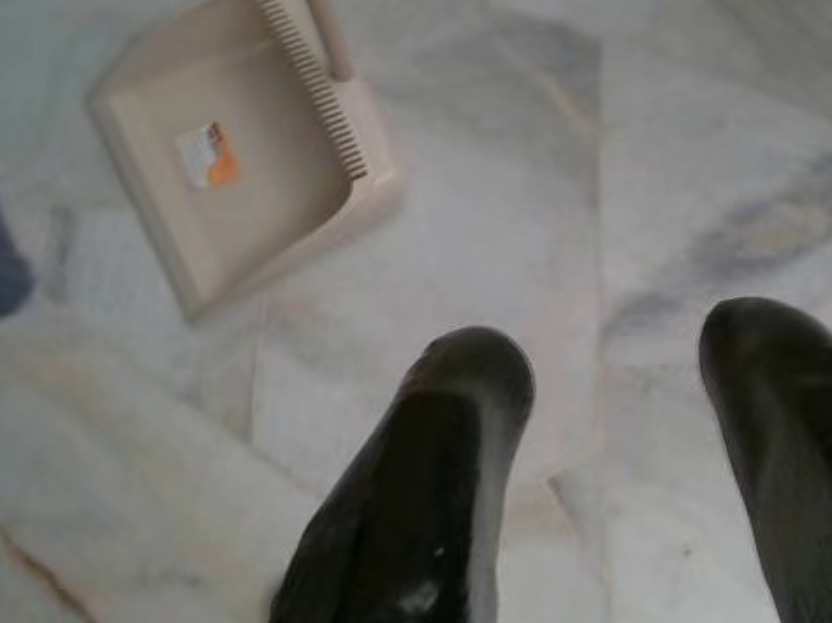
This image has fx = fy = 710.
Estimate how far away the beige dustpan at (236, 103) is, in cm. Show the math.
Physical span ≈ 27.0 cm
Opposite edges: (192, 9), (308, 256)
Span in pixels = √((308 - 192)² + (256 - 9)²) = 273 px
Distance = focal length · physical span / span in pixels = 710 · 27.0 / 273 = 70.2 cm
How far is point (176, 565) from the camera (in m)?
0.632
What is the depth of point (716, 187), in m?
0.766
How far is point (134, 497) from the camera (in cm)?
64.0
